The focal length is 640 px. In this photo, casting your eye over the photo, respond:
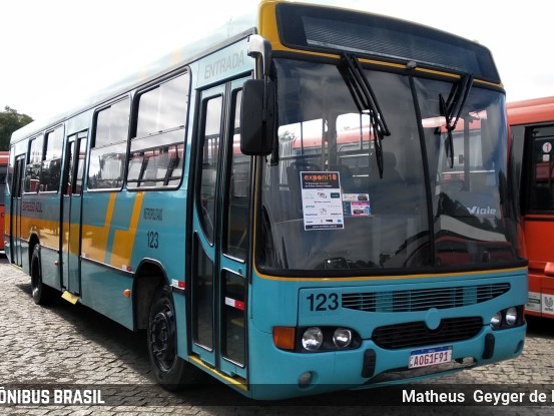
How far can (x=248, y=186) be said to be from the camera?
432 centimetres

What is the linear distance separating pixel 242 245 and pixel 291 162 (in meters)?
0.65

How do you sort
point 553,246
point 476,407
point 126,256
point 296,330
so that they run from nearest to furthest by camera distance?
point 296,330
point 476,407
point 126,256
point 553,246

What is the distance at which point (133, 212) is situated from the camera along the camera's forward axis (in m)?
6.35

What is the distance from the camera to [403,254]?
442 centimetres

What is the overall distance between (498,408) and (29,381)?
4293mm

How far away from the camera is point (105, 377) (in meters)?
6.25

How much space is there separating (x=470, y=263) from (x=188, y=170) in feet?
7.63

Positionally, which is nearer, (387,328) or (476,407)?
(387,328)

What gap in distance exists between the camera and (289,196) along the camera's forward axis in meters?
4.20

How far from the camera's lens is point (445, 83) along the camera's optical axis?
4.88m

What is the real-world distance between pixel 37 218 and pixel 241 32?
280 inches

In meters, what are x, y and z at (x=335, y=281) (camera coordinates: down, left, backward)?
(0.47, -0.38, -4.13)

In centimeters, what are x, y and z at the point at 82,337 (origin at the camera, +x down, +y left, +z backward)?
(165, 249, -812)

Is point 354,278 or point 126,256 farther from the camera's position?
point 126,256

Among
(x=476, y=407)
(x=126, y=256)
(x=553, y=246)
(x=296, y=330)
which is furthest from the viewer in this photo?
(x=553, y=246)

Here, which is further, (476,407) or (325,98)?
(476,407)

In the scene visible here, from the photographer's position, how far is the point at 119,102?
7135 millimetres

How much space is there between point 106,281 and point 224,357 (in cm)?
293

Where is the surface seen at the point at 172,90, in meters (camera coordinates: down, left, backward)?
(-1.08, 0.96, -5.85)

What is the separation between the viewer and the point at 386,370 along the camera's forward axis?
4.29 meters

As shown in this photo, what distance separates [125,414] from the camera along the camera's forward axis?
5.15 meters

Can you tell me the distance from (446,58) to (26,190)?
8.86 metres
